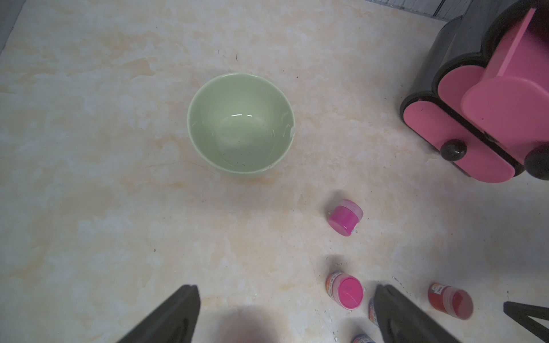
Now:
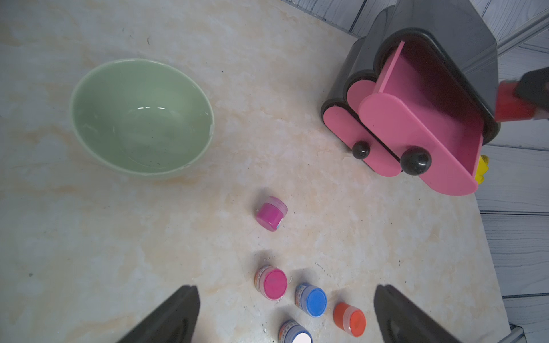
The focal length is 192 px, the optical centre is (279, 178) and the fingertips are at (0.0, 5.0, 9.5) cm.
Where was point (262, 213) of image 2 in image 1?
[336, 216]
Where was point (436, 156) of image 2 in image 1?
out of view
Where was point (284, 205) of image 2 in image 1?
[359, 210]
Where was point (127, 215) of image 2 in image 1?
[219, 209]
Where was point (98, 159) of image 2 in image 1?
[205, 159]
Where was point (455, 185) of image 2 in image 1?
out of view
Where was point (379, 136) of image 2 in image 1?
[489, 132]
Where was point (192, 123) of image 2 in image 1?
[273, 127]
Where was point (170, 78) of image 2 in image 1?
[258, 87]
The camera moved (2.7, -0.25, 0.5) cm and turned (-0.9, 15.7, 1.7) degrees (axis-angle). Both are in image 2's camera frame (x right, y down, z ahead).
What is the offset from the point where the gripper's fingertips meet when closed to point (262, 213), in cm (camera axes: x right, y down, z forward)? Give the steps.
In image 1: (336, 216)
Lens distortion: small
With the camera's turn undone = (336, 216) rotated by (0.9, -15.7, -1.7) degrees = (283, 210)
Shift in x = 283 - 262 = 21 px
Pixels from centre = 283 - 279 = 4 px
Depth = (focal length × move right - pixels from centre × move ahead) / shift = (192 × 2.7 - 4 × 0.5) / 21 = (518.4 - 2) / 21 = 516.4 / 21 = 24.6 cm
Right of the camera ≈ -2.1 cm
Down from the camera ≈ 4.2 cm
From the fingertips = (right, down, depth) - fingertips = (-2.1, 4.2, 24.6) - (0.0, 5.0, 9.5) = (-2.1, -0.8, 15.1) cm
Would the fingertips close on that exact spot? no
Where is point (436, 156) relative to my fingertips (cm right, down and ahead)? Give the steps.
In image 1: out of view, so can't triangulate
Estimated depth ≈ 21.8 cm
Right of the camera = (x - centre x) × depth / focal length = (436 - 279) × 21.8 / 192 = 17.8 cm
Down from the camera = (y - centre y) × depth / focal length = (156 - 178) × 21.8 / 192 = -2.5 cm
From the fingertips = (right, down, depth) - fingertips = (17.8, -2.5, 21.8) - (0.0, 5.0, 9.5) = (17.8, -7.5, 12.3) cm
Would the fingertips close on that exact spot? no
